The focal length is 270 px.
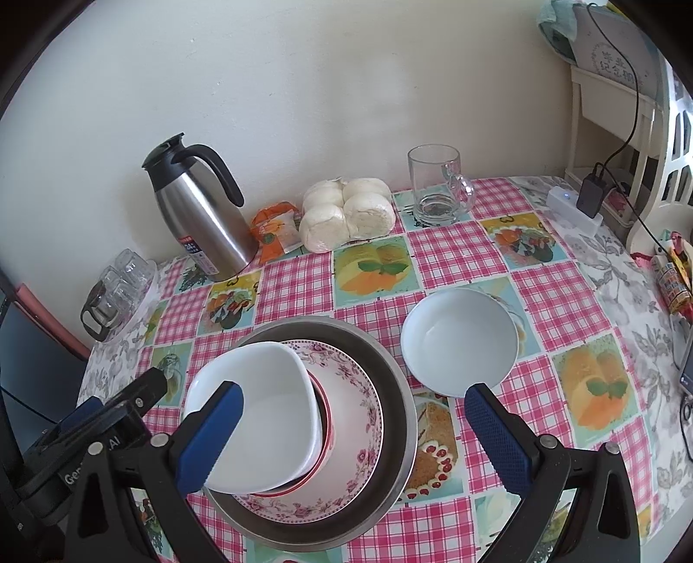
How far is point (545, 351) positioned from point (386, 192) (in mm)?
325

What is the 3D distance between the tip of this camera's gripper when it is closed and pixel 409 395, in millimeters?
94

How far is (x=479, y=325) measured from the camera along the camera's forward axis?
0.251m

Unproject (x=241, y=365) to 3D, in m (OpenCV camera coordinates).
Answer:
(-0.085, 0.046, 0.191)

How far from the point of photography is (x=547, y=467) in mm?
50

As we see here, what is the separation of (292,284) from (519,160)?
1.829 ft

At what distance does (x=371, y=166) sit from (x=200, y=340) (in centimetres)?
45.2

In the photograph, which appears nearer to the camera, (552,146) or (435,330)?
(435,330)

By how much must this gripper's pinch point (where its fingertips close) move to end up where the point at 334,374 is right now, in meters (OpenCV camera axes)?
(-0.017, 0.031, 0.122)

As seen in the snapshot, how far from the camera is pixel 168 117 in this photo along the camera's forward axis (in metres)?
0.329

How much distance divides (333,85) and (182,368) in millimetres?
541

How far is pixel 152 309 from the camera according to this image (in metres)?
0.483

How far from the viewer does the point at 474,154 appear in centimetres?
45.0

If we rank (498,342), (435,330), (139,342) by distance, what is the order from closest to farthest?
(498,342), (435,330), (139,342)

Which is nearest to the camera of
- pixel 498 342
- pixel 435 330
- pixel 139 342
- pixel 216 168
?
pixel 498 342

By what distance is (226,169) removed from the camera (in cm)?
32.5

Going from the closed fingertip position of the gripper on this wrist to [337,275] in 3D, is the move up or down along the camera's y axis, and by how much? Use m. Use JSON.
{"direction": "up", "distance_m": 0.079}

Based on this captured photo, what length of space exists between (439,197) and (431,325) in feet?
0.674

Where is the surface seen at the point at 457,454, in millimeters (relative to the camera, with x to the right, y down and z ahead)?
(102, 143, 212)

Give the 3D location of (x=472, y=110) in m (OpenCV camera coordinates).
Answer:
(0.237, -0.379, 0.375)

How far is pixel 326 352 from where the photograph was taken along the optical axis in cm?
25.3

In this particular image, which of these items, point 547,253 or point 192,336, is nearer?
point 547,253

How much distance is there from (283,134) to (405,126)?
23.0 centimetres

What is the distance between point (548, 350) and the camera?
0.240 metres

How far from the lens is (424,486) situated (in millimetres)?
203

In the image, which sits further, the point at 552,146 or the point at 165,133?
the point at 552,146

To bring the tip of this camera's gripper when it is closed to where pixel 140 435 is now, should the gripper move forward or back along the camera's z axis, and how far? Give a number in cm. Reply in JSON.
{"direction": "back", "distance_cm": 5.4}
